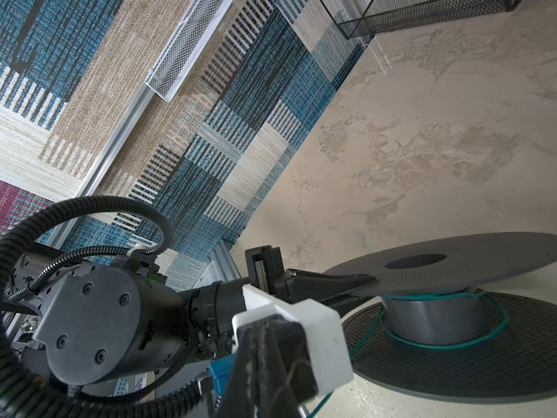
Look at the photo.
Input: Can you measure the surface at <2, 70> to the surface at <426, 210>?
Output: Straight line: 0.790 meters.
Input: Now determine: the surface at <301, 190> or the surface at <385, 162>, which is farther from the camera?
Output: The farther one is the surface at <301, 190>.
Input: Which is the more faraway one, the surface at <252, 104> or the surface at <426, 210>?
Output: That would be the surface at <252, 104>.
Input: Work out how far the surface at <249, 259> is from the camera's viewpoint.
Output: Maybe 0.189 meters.
Input: Give the depth of the surface at <128, 116> relative to the camera.
Output: 0.494 meters from the camera.
Input: So how far away from us is the surface at <2, 70> in this picture?
Output: 0.393 meters from the camera.
